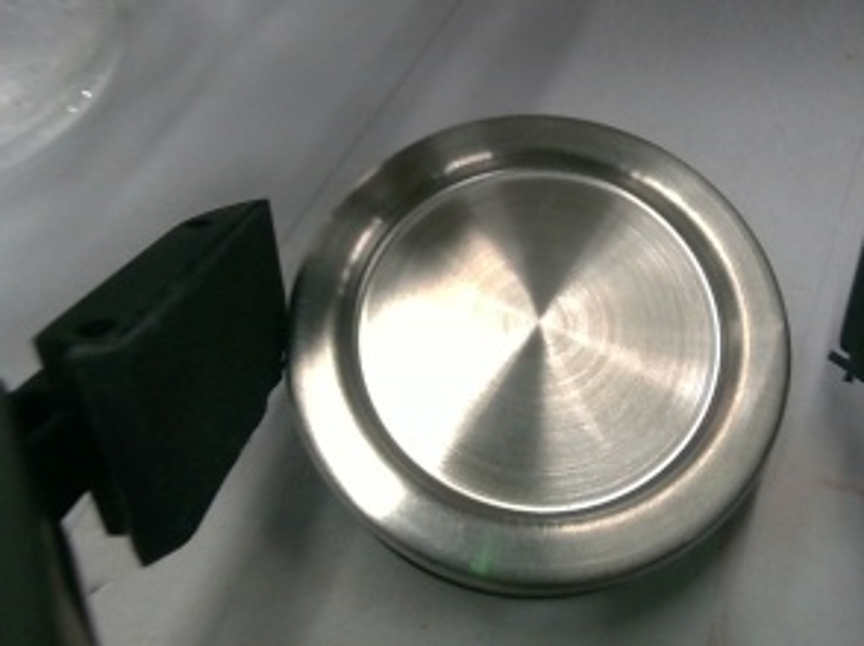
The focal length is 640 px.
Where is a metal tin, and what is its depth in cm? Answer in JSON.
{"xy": [542, 350], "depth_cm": 9.2}
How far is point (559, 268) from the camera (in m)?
0.097
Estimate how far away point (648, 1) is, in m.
0.143
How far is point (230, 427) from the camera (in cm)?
7.5
